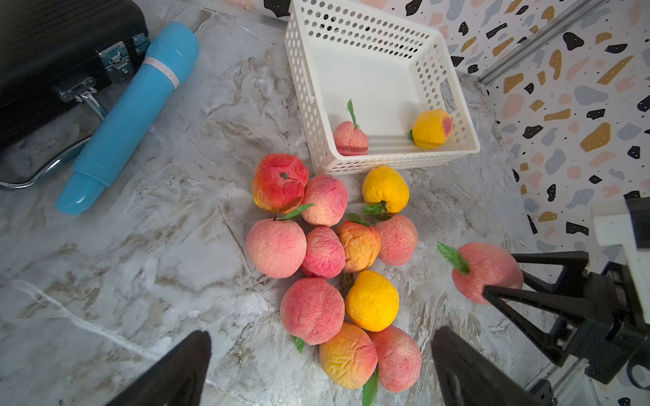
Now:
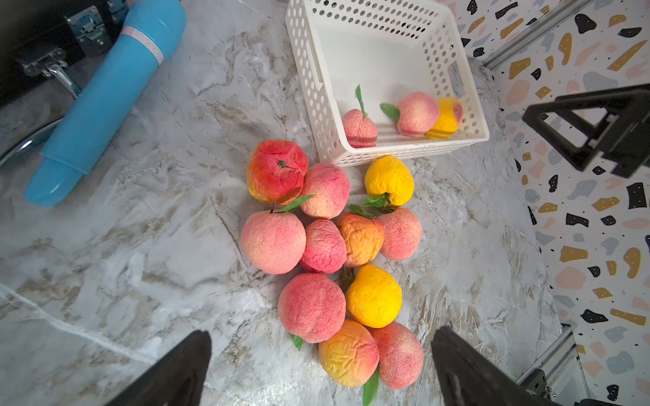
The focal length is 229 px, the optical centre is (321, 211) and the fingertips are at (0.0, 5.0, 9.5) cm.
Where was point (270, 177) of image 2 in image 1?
[273, 187]
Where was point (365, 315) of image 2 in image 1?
[364, 318]
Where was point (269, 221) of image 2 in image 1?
[272, 228]
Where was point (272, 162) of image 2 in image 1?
[274, 174]
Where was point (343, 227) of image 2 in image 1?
[342, 234]
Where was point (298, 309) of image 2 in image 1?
[299, 310]
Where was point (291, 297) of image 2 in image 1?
[293, 299]
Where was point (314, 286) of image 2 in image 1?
[314, 289]
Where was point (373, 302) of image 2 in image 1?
[371, 306]
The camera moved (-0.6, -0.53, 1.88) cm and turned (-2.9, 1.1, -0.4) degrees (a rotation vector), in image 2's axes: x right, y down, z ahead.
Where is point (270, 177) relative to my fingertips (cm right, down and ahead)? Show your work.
In image 1: (273, 187)
Lens distortion: small
With the camera's turn undone = (273, 187) rotated by (2.9, -1.1, 0.4) degrees = (268, 175)
Parallax in x = 268 − 270 = -2 px, too small to triangulate
Depth ≈ 24.2 cm
Right of the camera ≈ -5.4 cm
Down from the camera ≈ -3.3 cm
From the fingertips = (right, down, depth) − fingertips = (-5.4, -3.3, 24.2) − (0.0, 5.0, 9.5) = (-5.4, -8.3, 14.7) cm
Between the fingers? no
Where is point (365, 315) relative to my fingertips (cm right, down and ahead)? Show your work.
In image 1: (364, 318)
Lens distortion: small
With the camera's turn undone = (364, 318) rotated by (2.9, -1.1, 0.4) degrees = (358, 304)
Parallax in y = 304 − 315 = -11 px
Pixels from centre = 304 − 211 = 93 px
Depth = (focal length × move down − pixels from centre × move ahead) ÷ parallax = (229 × (-0.53) − 93 × 1.88) ÷ (-11) = (-121.37 − 174.84) ÷ (-11) = -296.21 ÷ (-11) = 26.9 cm
Right of the camera ≈ 5.2 cm
Down from the camera ≈ 11.5 cm
From the fingertips = (right, down, depth) − fingertips = (5.2, 11.5, 26.9) − (0.0, 5.0, 9.5) = (5.2, 6.5, 17.4) cm
Between the fingers? no
